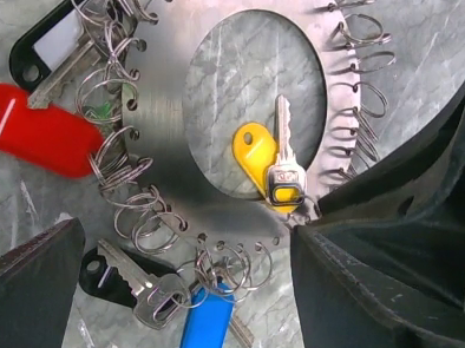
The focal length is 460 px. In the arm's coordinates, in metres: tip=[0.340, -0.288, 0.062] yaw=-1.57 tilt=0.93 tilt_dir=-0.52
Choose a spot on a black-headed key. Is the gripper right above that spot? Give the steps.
Black-headed key: at (110, 271)
Where the gripper would land: (125, 209)
Gap right in the image ≈ -0.007 m
Gap up in the image ≈ -0.024 m
Image right, in the arm's axes = (cos(yaw), sin(yaw)) = (cos(-1.57), sin(-1.57)) = (0.001, -1.000)
Image up, in the arm's axes = (-sin(yaw), cos(yaw)) = (1.000, 0.001)
Move = gap right × image right + gap up × image up = -0.007 × (0.001, -1.000) + (-0.024) × (1.000, 0.001) = (-0.024, 0.007) m
Target = tip + move = (0.340, -0.288) + (-0.024, 0.007) = (0.316, -0.281) m
Distance to move = √((-0.024)² + 0.007²) = 0.025 m
Lined up (within 0.02 m)? 0.025 ≥ 0.02, so no
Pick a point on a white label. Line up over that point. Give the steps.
White label: at (51, 45)
Where the gripper would land: (125, 209)
Gap right in the image ≈ -0.029 m
Gap up in the image ≈ 0.062 m
Image right, in the arm's axes = (cos(yaw), sin(yaw)) = (cos(-1.57), sin(-1.57)) = (0.001, -1.000)
Image up, in the arm's axes = (-sin(yaw), cos(yaw)) = (1.000, 0.001)
Move = gap right × image right + gap up × image up = -0.029 × (0.001, -1.000) + 0.062 × (1.000, 0.001) = (0.062, 0.029) m
Target = tip + move = (0.340, -0.288) + (0.062, 0.029) = (0.402, -0.259) m
Distance to move = √(0.062² + 0.029²) = 0.068 m
Lined up before the move (within 0.02 m)? 0.068 ≥ 0.02, so no
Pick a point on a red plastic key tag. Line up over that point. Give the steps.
Red plastic key tag: at (33, 133)
Where the gripper would land: (125, 209)
Gap right in the image ≈ -0.037 m
Gap up in the image ≈ 0.031 m
Image right, in the arm's axes = (cos(yaw), sin(yaw)) = (cos(-1.57), sin(-1.57)) = (0.001, -1.000)
Image up, in the arm's axes = (-sin(yaw), cos(yaw)) = (1.000, 0.001)
Move = gap right × image right + gap up × image up = -0.037 × (0.001, -1.000) + 0.031 × (1.000, 0.001) = (0.031, 0.037) m
Target = tip + move = (0.340, -0.288) + (0.031, 0.037) = (0.371, -0.251) m
Distance to move = √(0.031² + 0.037²) = 0.048 m
Lined up before the move (within 0.02 m)? 0.048 ≥ 0.02, so no
